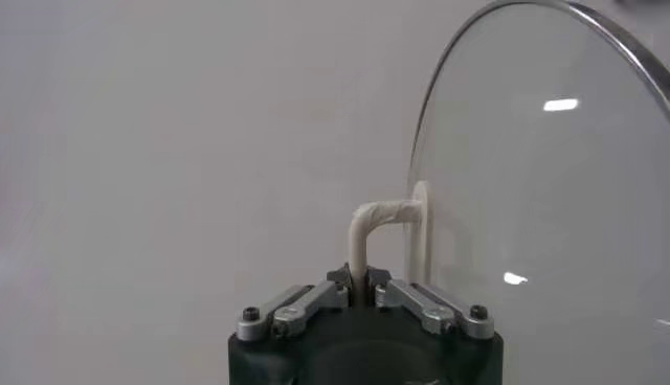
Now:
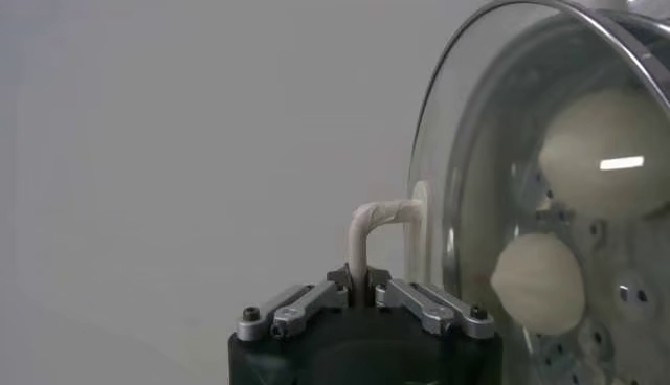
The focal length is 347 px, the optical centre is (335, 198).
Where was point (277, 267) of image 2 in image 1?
[408, 36]
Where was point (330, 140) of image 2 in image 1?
out of view
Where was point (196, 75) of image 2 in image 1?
out of view
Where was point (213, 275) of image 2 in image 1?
[348, 46]
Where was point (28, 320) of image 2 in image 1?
[206, 88]
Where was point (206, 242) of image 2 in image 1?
[343, 17]
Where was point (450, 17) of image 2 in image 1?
out of view
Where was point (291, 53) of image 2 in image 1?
out of view
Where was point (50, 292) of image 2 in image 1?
[220, 67]
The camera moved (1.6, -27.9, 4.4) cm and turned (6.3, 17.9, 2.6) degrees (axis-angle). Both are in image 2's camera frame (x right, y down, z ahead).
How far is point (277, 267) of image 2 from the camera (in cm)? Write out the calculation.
Same point in image 1: (408, 36)
Lens distortion: small
With the camera's turn undone = (408, 36) rotated by (-6.3, -17.9, -2.6) degrees = (291, 82)
Shift in y = 82 − 267 = -185 px
Pixels from centre = 82 − 198 = -116 px
Depth = (focal length × move down − pixels from centre × move ahead) ÷ shift = (347 × (-27.9) − (-116) × 4.4) ÷ (-185) = (-9681.3 − (-510.4)) ÷ (-185) = -9170.9 ÷ (-185) = 49.6 cm
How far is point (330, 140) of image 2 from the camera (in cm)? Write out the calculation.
Same point in image 1: out of view, so can't triangulate
Estimated depth ≈ 52.0 cm
